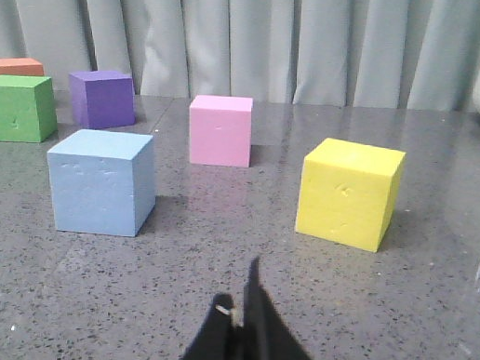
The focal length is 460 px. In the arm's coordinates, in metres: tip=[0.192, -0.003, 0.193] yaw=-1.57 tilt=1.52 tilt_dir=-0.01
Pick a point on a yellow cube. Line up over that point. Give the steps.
Yellow cube: pixel (351, 179)
Spot straight below the gripper: below the picture
Offset right in the picture ~ 0.078 m
Offset up in the picture ~ 0.202 m
Picture right, in the arm's axes = (cos(yaw), sin(yaw)) = (cos(-1.57), sin(-1.57)) = (0.001, -1.000)
Picture up, in the arm's axes = (-sin(yaw), cos(yaw)) = (1.000, 0.001)
Move = offset right * picture right + offset up * picture up = 0.078 * (0.001, -1.000) + 0.202 * (1.000, 0.001) = (0.202, -0.078) m
Target = tip + move = (0.192, -0.003) + (0.202, -0.078) = (0.394, -0.081) m
Length of the move = sqrt(0.202**2 + (-0.078)**2) = 0.217 m
Lined up to begin with (within 0.02 m)? 0.217 >= 0.02, so no
